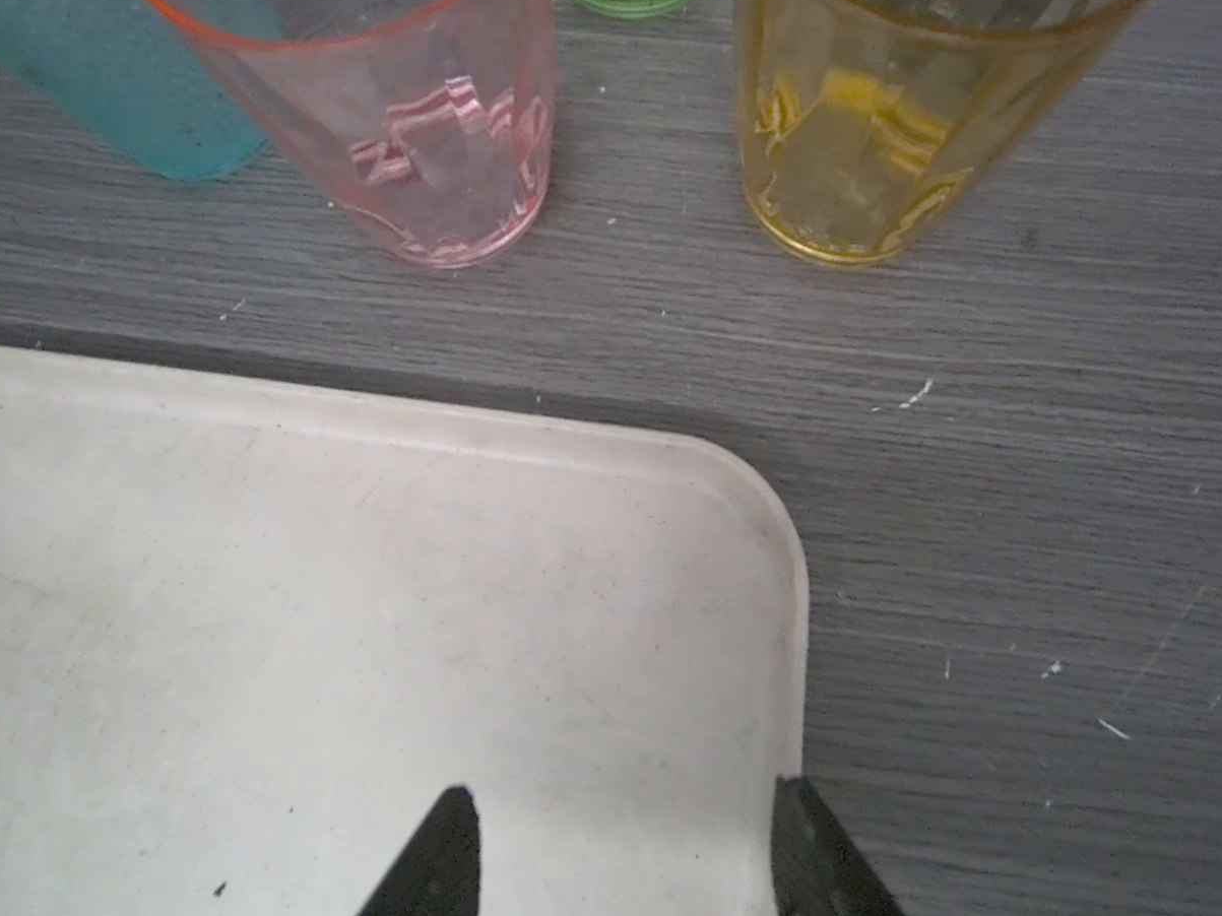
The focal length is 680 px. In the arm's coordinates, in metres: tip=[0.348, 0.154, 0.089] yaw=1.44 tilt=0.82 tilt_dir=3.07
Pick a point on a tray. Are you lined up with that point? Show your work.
Tray: at (119, 629)
Where the gripper would land if lowered vertically: (669, 758)
Error right in the image ≈ -0.144 m
Error up in the image ≈ 0.027 m
Image right, in the arm's axes = (cos(yaw), sin(yaw)) = (cos(1.44), sin(1.44)) = (0.130, 0.991)
Image up, in the arm's axes = (-sin(yaw), cos(yaw)) = (-0.991, 0.130)
Move = error right * image right + error up * image up = -0.144 * (0.130, 0.991) + 0.027 * (-0.991, 0.130) = (-0.045, -0.139) m
Target = tip + move = (0.348, 0.154) + (-0.045, -0.139) = (0.303, 0.015) m
Length of the move = sqrt((-0.045)^2 + (-0.139)^2) = 0.146 m
Lined up (within 0.02 m)? 0.146 >= 0.02, so no
